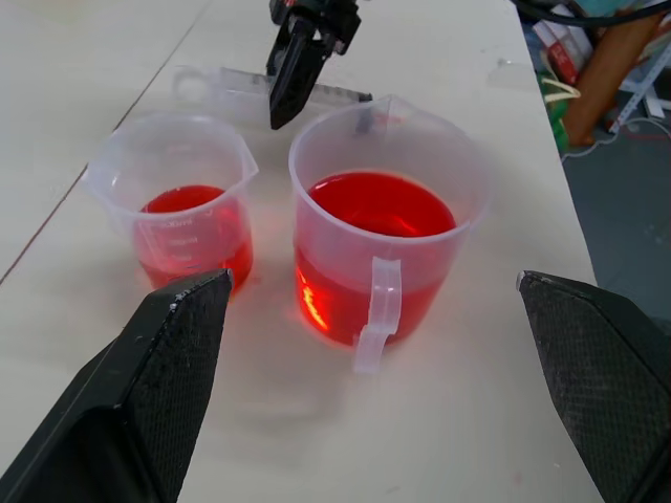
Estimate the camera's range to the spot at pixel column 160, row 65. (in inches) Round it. About 15 inches
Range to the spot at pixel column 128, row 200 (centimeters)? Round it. About 22 centimeters
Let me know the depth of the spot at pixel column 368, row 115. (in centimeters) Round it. About 21 centimeters
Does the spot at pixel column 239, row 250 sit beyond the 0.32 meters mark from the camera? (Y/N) N
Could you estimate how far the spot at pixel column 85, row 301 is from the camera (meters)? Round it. About 0.24 meters
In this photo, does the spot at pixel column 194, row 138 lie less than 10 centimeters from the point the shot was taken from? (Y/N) N
